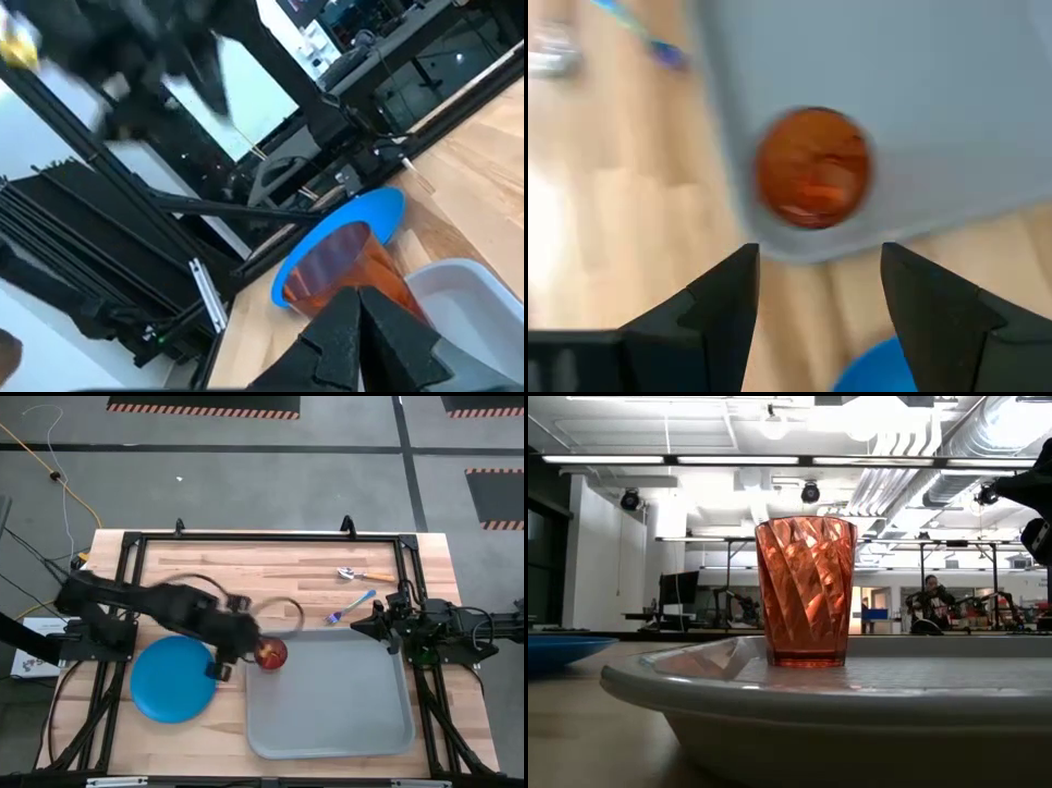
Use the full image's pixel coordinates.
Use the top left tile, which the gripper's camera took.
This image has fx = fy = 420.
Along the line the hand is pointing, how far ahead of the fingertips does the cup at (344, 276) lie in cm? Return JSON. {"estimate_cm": 16.7}
